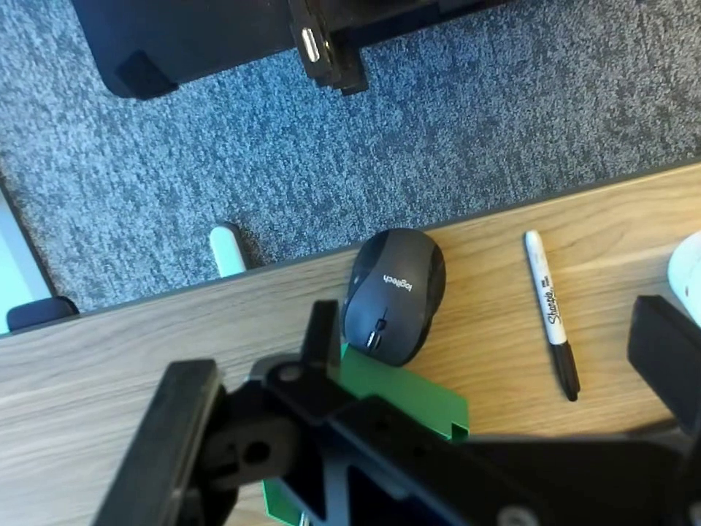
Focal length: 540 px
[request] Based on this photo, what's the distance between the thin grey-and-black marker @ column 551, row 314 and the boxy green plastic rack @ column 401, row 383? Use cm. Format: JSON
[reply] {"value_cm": 12.1}
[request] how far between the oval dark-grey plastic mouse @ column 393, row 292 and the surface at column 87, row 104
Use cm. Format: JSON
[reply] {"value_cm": 110.8}
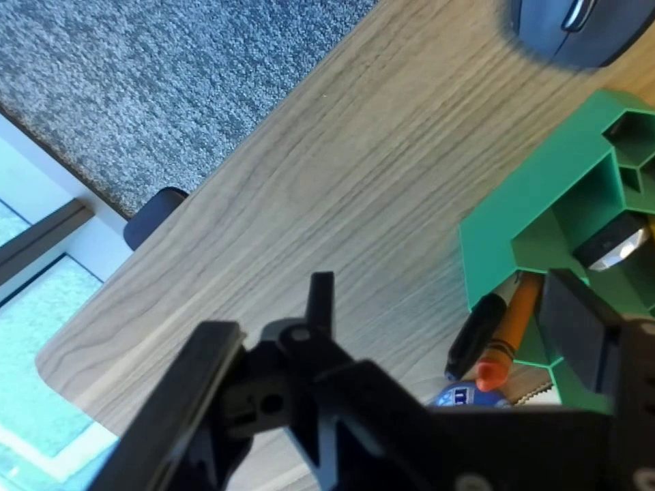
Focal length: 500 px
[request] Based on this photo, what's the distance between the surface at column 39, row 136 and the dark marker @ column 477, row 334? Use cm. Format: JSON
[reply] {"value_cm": 128.1}
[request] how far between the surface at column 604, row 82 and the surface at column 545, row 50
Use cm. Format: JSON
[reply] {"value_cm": 3.9}
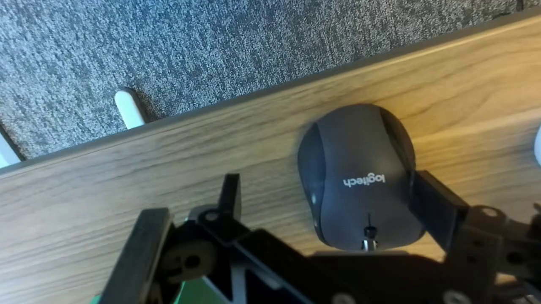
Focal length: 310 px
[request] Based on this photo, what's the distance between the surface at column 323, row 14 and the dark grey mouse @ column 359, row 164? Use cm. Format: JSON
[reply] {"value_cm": 79.5}
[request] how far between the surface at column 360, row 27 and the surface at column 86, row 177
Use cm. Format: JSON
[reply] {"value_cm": 82.7}
